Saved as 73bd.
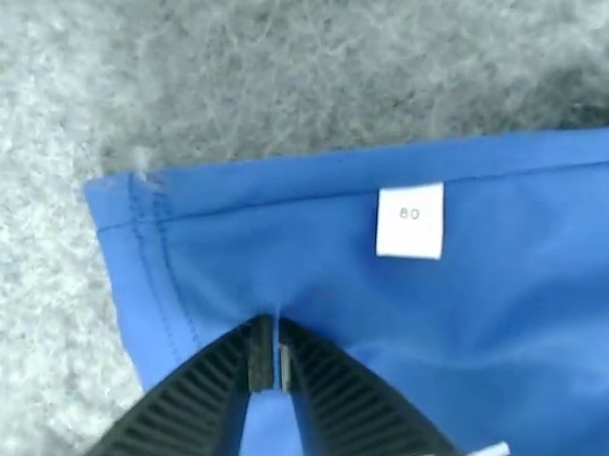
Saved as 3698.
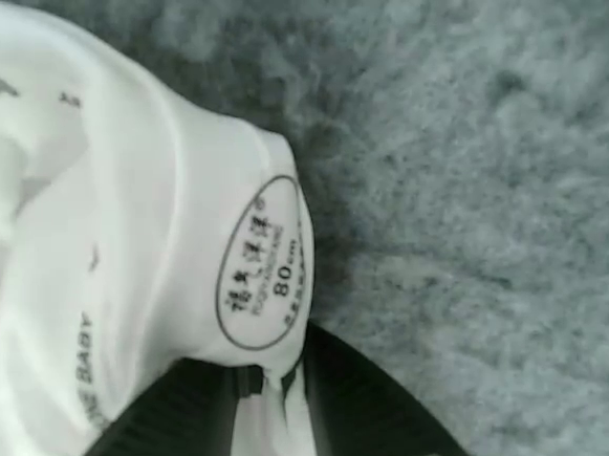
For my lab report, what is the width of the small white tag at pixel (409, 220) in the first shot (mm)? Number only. 15
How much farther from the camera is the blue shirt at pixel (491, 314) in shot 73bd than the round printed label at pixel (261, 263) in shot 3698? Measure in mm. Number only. 24
